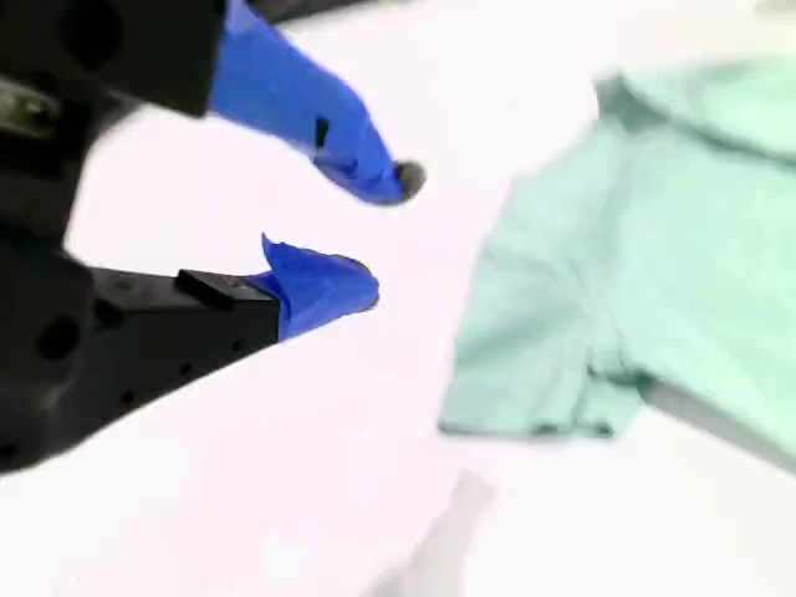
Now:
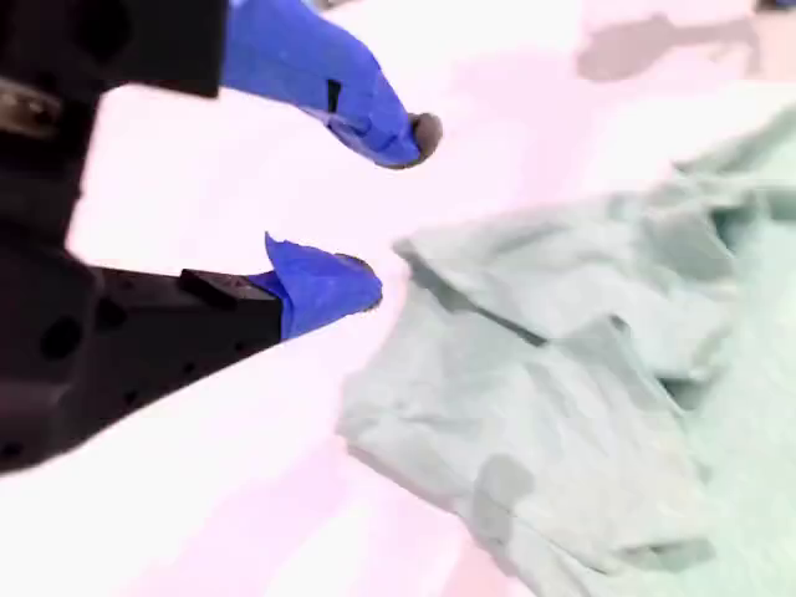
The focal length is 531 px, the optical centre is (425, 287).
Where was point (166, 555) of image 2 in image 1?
[247, 393]
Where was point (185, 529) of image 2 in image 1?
[269, 373]
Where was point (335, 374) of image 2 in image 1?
[435, 254]
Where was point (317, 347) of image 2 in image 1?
[420, 233]
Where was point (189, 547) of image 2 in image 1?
[271, 387]
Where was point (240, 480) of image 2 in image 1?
[328, 336]
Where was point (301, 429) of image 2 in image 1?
[395, 297]
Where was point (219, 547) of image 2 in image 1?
[300, 387]
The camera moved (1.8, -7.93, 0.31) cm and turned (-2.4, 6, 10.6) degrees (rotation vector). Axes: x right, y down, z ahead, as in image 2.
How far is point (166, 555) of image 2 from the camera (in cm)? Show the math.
In image 1: (247, 393)
Lens distortion: too large to triangulate
Depth by eye ≈ 27.9 cm
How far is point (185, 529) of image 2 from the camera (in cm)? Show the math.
In image 1: (269, 373)
Lens distortion: too large to triangulate
Depth by eye ≈ 28.1 cm
